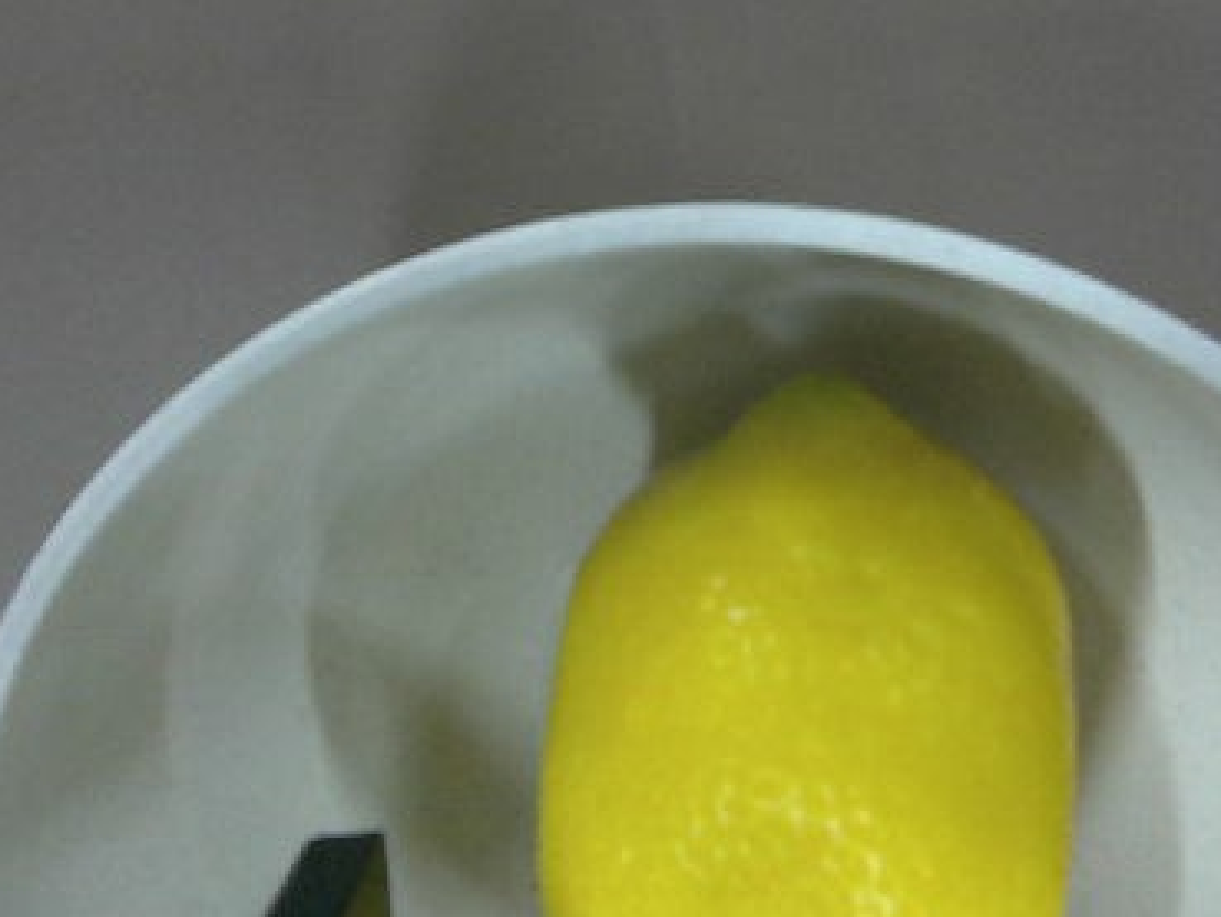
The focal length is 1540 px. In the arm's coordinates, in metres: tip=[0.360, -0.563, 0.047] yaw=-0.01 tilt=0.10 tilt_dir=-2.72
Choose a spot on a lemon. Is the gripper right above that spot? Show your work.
Lemon: at (809, 759)
Spot straight below the gripper: (847, 862)
Gap right in the picture ≈ -0.004 m
Gap up in the picture ≈ 0.013 m
Picture right, in the arm's axes = (cos(yaw), sin(yaw)) = (cos(-0.01), sin(-0.01)) = (1.000, -0.010)
Picture up, in the arm's axes = (-sin(yaw), cos(yaw)) = (0.010, 1.000)
Move = gap right × picture right + gap up × picture up = -0.004 × (1.000, -0.010) + 0.013 × (0.010, 1.000) = (-0.004, 0.013) m
New position = tip + move = (0.360, -0.563) + (-0.004, 0.013) = (0.356, -0.550) m
Distance to move = √((-0.004)² + 0.013²) = 0.014 m
Lined up (within 0.02 m)? 0.014 < 0.02, so yes
